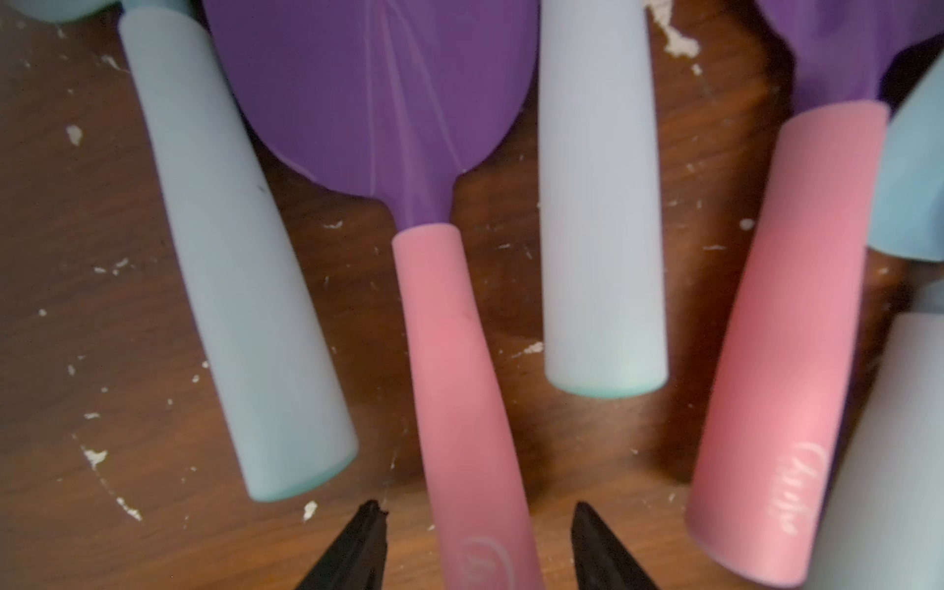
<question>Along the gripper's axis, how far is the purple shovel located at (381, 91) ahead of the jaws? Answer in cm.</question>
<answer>Approximately 3.5 cm</answer>
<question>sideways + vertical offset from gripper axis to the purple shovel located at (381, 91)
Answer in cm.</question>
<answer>2.3 cm left / 9.6 cm up</answer>
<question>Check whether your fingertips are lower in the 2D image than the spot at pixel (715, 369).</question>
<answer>Yes</answer>
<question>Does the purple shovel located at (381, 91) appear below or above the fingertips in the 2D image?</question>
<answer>Above</answer>
